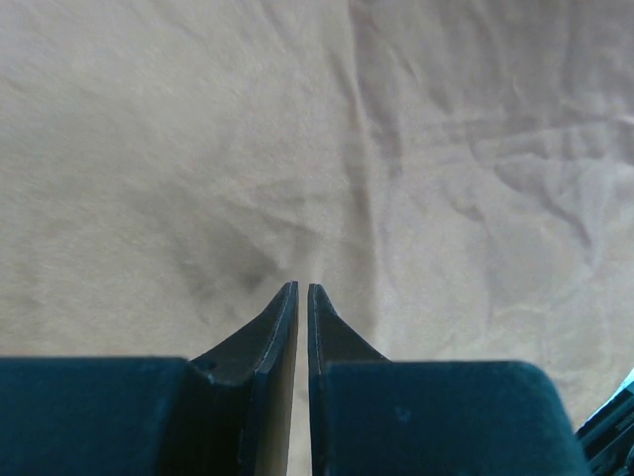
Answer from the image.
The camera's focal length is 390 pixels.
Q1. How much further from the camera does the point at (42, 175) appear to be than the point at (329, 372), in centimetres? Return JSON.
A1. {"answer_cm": 9.3}

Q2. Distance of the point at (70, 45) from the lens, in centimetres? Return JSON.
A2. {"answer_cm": 12.3}

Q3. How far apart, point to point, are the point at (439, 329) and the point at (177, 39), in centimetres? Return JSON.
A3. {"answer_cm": 18.8}

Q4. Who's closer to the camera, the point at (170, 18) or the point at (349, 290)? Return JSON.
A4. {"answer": "point at (170, 18)"}

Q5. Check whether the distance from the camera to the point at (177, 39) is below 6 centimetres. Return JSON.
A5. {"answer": false}

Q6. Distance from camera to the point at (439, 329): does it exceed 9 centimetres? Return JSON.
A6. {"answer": true}

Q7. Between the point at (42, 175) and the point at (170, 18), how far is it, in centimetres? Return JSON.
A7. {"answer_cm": 6.9}

